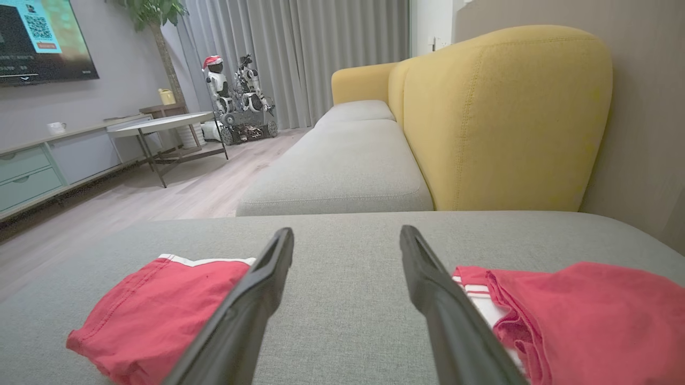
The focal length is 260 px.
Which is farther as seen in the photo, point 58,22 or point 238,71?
point 238,71

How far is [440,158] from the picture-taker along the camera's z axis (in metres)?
0.660

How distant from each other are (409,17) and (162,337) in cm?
393.8

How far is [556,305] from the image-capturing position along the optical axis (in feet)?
0.814

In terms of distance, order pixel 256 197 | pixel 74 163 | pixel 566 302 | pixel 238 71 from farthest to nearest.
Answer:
pixel 238 71
pixel 74 163
pixel 256 197
pixel 566 302

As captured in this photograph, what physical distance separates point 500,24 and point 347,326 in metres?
1.240

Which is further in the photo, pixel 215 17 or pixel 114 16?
pixel 215 17

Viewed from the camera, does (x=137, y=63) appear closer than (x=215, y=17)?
Yes

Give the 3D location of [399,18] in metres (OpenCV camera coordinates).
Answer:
(0.691, -2.380, 3.162)

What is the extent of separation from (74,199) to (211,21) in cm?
271.4

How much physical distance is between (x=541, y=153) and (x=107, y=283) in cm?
82.3

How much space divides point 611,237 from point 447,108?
38.8 centimetres

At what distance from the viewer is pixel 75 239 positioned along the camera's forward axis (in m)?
1.415

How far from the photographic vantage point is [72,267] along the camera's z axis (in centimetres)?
47.3

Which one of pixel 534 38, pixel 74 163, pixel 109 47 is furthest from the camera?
pixel 109 47

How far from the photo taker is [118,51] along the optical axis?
8.204 feet

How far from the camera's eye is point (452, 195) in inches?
25.03

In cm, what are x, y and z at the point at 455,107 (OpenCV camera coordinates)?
(24.1, -22.9, 56.3)

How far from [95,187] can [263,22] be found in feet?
8.850

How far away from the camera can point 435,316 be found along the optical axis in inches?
2.91

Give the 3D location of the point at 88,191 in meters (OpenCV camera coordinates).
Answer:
(-2.217, -0.200, 2.222)

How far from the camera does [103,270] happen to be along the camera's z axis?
1.451 ft

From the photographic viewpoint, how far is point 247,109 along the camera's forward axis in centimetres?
331.4
